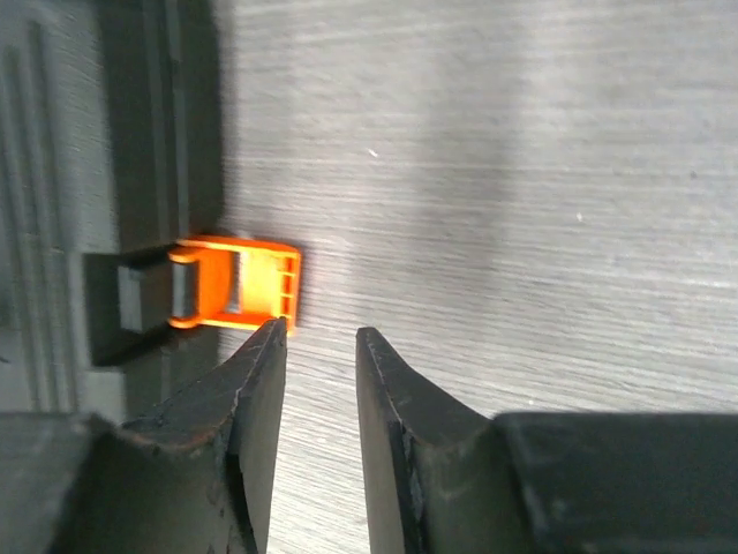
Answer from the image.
<question>From the camera's point of view, which is nearer: the point at x=130, y=404 or the point at x=697, y=147?
A. the point at x=130, y=404 B. the point at x=697, y=147</question>
<answer>B</answer>
<question>Estimate depth: the point at x=370, y=257.
A. 37.9 centimetres B. 18.9 centimetres</question>
<answer>B</answer>
<question>Taking depth into account, what's the distance between the point at x=559, y=170 and the point at x=130, y=404?
A. 8.6 centimetres B. 16.9 centimetres</question>
<answer>B</answer>
